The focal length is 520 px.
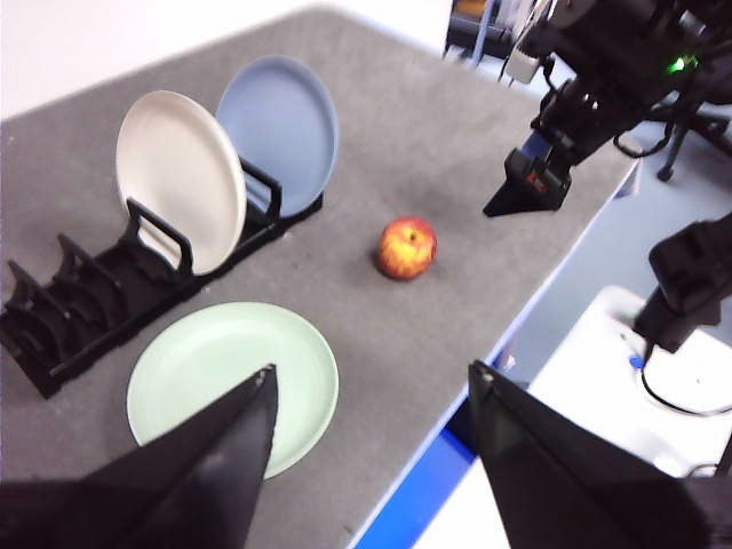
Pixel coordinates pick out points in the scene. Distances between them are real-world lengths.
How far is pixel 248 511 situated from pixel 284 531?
391 mm

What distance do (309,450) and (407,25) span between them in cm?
144.5

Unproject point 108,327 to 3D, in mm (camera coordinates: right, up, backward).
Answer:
(-280, -55, -550)

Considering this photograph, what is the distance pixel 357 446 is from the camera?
513mm

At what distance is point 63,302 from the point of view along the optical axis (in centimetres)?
57.1

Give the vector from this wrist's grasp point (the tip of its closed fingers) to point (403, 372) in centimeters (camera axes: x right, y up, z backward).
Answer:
(3.2, -8.1, -44.2)

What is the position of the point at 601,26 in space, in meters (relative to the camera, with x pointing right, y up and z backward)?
(0.181, 0.199, -0.417)

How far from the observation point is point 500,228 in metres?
0.75

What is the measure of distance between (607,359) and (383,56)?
2.462ft

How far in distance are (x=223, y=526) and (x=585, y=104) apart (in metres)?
0.48

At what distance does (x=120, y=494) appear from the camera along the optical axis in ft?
0.21

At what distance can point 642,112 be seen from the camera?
45.0 centimetres

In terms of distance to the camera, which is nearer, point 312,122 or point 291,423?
point 291,423

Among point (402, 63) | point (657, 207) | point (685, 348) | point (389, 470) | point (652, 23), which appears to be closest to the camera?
point (652, 23)

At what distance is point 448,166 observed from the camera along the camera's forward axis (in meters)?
0.84

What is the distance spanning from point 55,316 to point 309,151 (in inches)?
13.56

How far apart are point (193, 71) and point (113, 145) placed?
25.2 centimetres

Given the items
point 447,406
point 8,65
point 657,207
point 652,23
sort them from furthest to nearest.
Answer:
point 657,207, point 8,65, point 447,406, point 652,23

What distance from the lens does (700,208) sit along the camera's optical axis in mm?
2090

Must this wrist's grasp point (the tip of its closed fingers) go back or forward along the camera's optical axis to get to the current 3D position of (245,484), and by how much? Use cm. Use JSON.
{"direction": "back", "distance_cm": 2.7}

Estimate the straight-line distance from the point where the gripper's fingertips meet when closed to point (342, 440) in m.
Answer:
0.41

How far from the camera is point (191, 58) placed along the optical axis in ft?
3.20

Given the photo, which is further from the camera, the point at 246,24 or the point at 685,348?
the point at 246,24

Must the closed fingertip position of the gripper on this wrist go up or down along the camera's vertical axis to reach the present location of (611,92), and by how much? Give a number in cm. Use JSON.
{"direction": "up", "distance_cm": 18.6}

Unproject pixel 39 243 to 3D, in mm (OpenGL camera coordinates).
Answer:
(-413, 40, -644)

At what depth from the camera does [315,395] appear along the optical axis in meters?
0.54

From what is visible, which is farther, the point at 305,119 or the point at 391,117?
the point at 391,117
